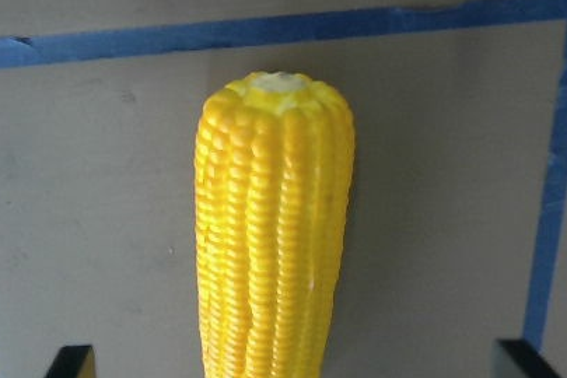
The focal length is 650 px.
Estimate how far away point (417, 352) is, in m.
0.288
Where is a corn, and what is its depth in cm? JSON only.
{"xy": [276, 136], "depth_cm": 19.6}
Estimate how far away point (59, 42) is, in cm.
21.9
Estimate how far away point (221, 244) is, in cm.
21.2
